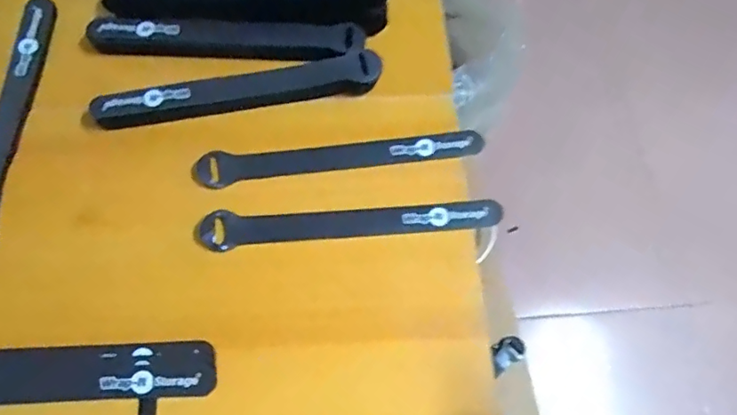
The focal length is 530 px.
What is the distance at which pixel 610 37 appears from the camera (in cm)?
124.7

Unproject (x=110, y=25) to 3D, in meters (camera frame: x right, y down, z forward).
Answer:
(-0.196, -0.139, 0.402)

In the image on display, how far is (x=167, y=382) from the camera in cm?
32.0

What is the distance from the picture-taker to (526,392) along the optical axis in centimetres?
64.2

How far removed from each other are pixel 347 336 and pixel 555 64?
3.569 ft

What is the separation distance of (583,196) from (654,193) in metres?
0.151

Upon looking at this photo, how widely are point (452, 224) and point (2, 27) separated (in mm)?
410

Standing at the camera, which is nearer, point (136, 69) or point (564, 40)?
point (136, 69)

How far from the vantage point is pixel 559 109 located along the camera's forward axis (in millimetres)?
1252

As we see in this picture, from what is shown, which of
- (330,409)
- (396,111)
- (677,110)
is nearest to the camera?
(330,409)

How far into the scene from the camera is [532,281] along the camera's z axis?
4.196ft

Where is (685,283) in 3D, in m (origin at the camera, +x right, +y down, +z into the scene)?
(0.687, 0.164, 1.171)

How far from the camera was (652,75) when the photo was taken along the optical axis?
4.061 feet

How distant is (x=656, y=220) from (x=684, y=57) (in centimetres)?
38.4

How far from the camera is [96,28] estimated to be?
1.319ft

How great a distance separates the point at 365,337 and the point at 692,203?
1.110 meters

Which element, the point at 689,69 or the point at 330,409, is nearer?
the point at 330,409

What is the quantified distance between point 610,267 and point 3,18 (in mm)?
1203

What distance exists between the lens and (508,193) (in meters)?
1.254

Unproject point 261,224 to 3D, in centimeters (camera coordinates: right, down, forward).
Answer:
(-7.3, 1.2, 36.4)

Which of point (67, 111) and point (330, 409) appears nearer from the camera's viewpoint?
point (330, 409)

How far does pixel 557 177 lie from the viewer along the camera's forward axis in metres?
1.256

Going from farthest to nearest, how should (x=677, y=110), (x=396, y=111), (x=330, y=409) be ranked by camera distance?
(x=677, y=110)
(x=396, y=111)
(x=330, y=409)
